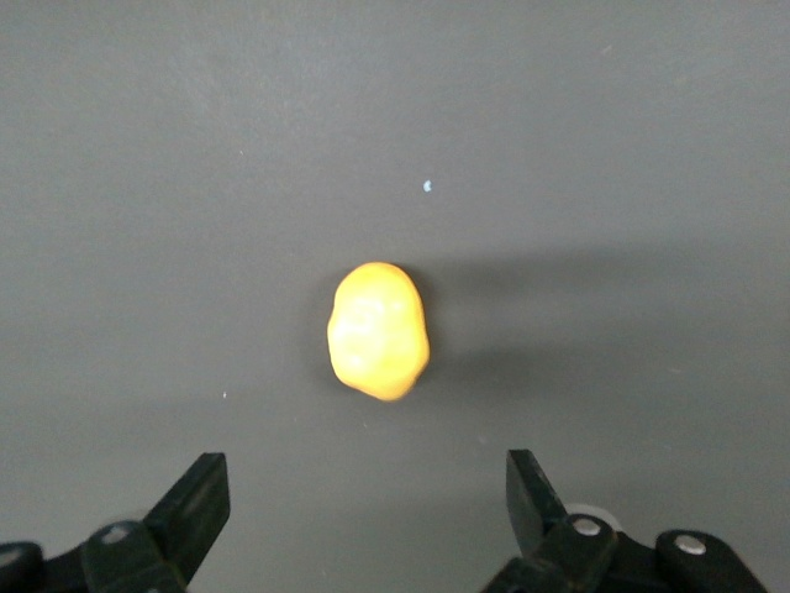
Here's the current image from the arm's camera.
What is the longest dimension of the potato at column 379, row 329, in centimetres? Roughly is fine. Maybe 9cm.
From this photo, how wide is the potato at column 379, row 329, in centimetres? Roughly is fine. 7cm wide.
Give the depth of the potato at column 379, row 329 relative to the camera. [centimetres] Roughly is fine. 30cm from the camera.
